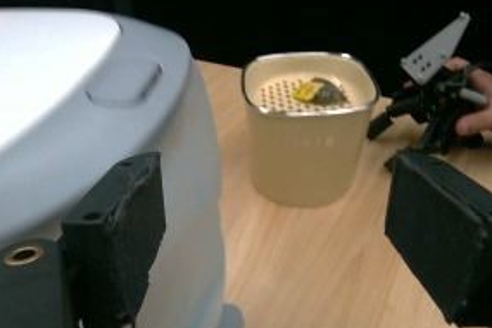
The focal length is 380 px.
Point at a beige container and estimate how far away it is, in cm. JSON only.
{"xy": [306, 135], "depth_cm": 37.0}
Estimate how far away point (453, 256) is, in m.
0.077
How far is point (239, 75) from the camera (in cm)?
71.1
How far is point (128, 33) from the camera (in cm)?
18.7
